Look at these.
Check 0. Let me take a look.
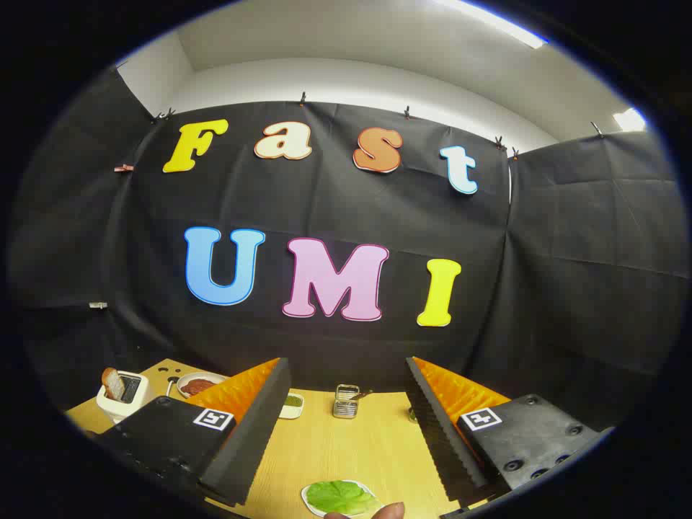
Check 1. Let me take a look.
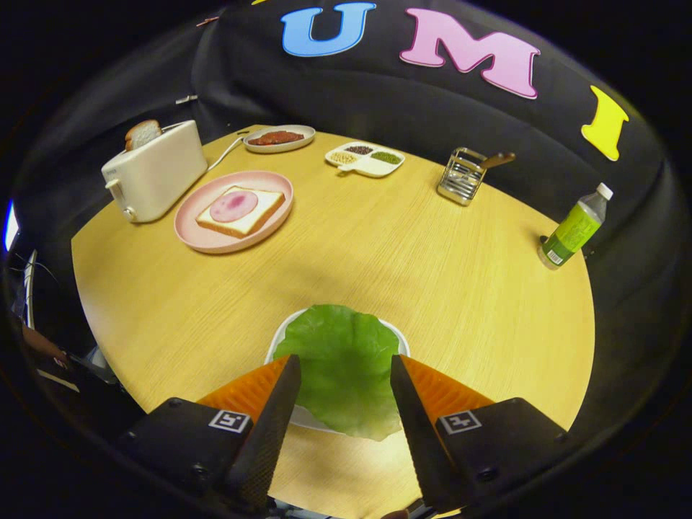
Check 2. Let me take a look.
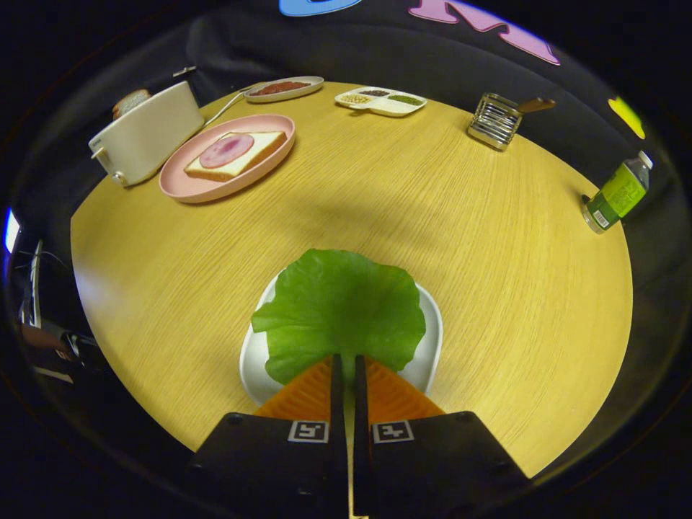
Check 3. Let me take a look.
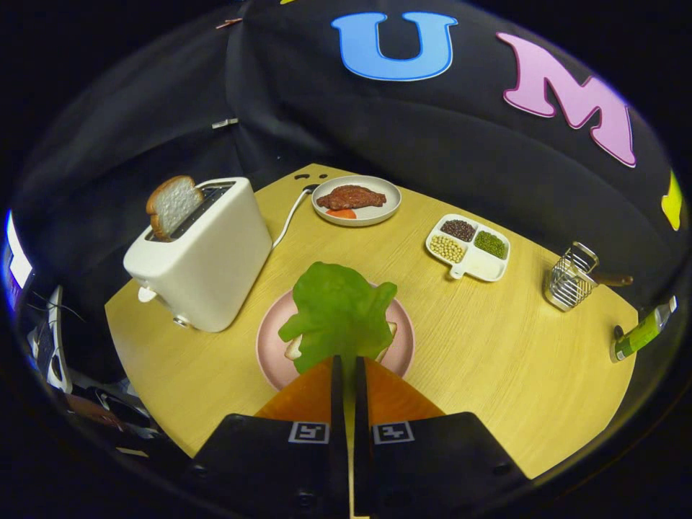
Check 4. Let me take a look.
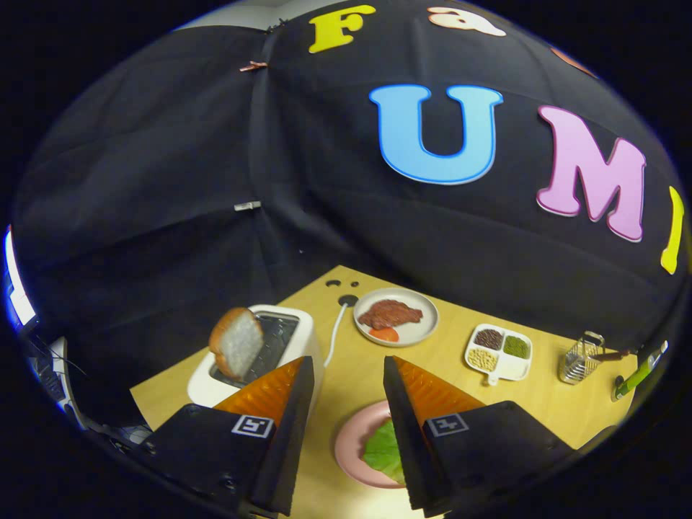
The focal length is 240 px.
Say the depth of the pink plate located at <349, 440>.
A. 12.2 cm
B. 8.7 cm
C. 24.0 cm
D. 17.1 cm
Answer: C
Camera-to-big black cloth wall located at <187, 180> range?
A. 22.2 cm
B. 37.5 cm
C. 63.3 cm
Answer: C
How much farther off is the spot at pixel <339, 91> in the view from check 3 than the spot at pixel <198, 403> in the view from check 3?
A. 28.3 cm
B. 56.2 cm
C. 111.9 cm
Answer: A
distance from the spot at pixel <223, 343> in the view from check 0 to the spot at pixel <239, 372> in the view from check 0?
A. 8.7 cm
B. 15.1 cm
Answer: B
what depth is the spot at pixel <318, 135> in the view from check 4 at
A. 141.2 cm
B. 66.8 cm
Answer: B
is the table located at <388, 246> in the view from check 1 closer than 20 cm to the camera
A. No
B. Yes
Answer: A
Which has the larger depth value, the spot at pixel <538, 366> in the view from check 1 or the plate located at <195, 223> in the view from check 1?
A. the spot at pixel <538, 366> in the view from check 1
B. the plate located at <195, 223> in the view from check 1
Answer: B
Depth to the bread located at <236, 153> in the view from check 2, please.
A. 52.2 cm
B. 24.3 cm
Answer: B
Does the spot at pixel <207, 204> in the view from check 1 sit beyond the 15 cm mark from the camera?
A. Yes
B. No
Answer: A
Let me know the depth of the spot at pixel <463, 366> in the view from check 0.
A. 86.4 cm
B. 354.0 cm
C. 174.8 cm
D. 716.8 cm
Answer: A
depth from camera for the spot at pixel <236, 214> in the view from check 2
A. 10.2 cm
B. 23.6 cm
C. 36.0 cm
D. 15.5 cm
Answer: B
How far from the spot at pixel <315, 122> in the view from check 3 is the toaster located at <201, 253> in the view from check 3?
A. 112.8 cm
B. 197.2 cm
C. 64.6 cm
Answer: C
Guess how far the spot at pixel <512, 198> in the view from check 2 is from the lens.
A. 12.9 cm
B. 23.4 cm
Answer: B
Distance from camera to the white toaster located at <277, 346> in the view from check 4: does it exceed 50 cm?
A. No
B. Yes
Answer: A
